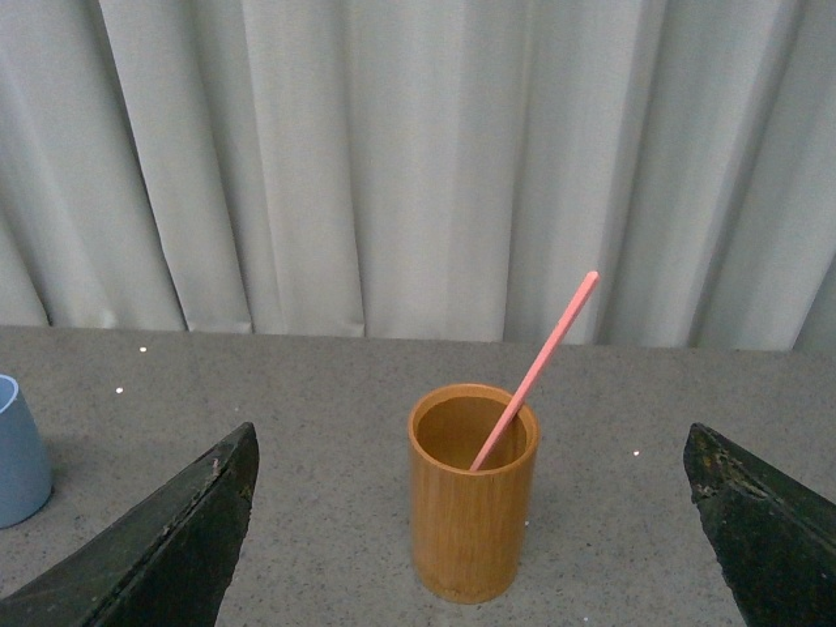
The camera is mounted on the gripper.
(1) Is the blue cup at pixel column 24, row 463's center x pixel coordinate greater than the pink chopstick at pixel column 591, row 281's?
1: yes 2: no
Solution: 2
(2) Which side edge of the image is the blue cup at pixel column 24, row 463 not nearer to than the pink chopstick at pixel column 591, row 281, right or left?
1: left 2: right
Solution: 2
